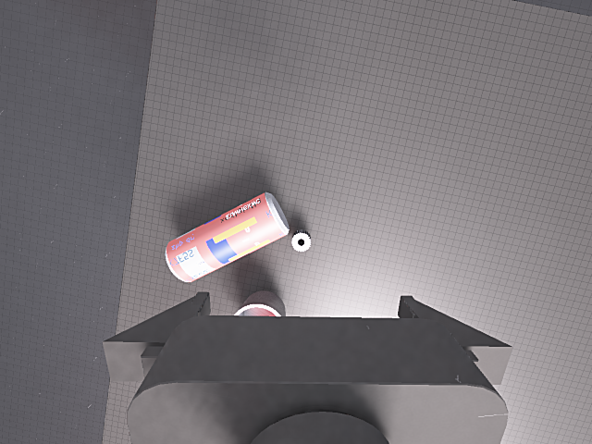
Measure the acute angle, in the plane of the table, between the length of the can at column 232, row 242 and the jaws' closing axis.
~28 deg.
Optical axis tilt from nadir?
~8 deg.
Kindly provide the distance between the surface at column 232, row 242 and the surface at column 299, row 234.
~7.5 centimeters.
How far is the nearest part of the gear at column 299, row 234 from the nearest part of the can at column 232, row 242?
~0.8 centimeters.
